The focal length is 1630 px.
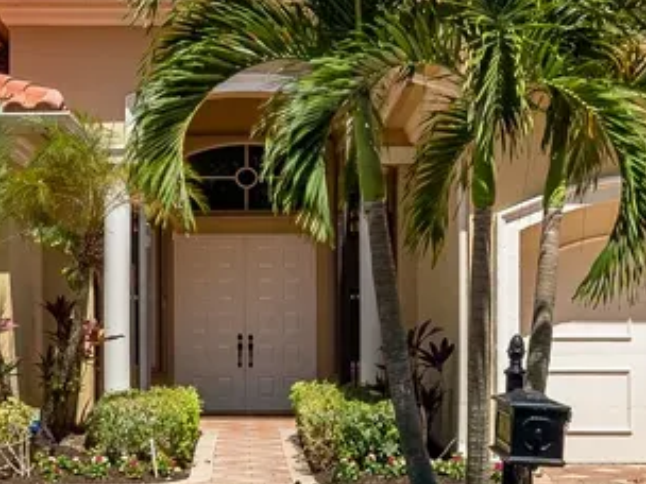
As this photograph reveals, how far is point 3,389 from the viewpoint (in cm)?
1332

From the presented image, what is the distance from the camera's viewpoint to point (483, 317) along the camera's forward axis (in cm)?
751

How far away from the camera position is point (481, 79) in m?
6.78

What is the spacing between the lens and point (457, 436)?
12.6 meters

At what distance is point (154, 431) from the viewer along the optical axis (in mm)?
11575

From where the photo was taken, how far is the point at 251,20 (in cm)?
730

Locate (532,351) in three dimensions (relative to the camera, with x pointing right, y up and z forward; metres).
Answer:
(0.93, -0.49, 7.45)

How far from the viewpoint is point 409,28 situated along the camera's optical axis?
23.5ft

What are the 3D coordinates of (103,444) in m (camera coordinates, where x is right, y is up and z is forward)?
(-1.60, -1.46, 11.71)

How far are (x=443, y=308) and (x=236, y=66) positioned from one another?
20.9 feet

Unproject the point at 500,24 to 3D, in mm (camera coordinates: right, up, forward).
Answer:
(736, 920, 6872)

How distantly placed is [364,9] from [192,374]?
9.93 m

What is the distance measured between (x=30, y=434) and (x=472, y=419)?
4.61 meters

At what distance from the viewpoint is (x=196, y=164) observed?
55.8ft

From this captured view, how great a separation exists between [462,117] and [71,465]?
538 centimetres

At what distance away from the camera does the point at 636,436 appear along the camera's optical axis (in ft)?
40.1

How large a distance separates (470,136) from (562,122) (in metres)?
0.44
